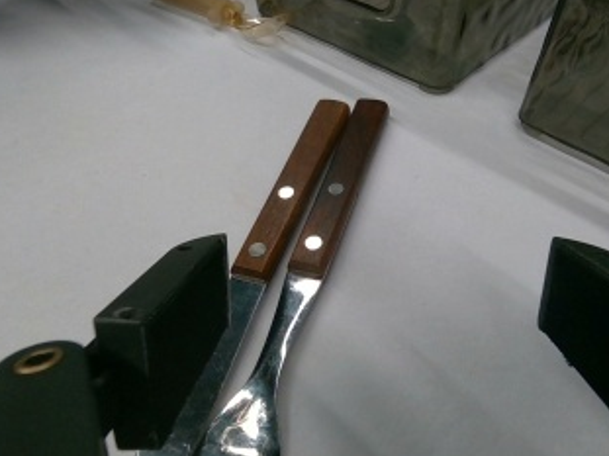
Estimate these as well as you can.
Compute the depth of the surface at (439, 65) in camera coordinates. 20.1 cm
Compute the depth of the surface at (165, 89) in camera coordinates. 23.7 cm
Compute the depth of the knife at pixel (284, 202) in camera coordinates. 16.2 cm
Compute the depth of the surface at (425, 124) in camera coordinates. 19.7 cm
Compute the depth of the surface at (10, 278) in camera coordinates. 16.6 cm
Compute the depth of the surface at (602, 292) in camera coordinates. 7.4 cm
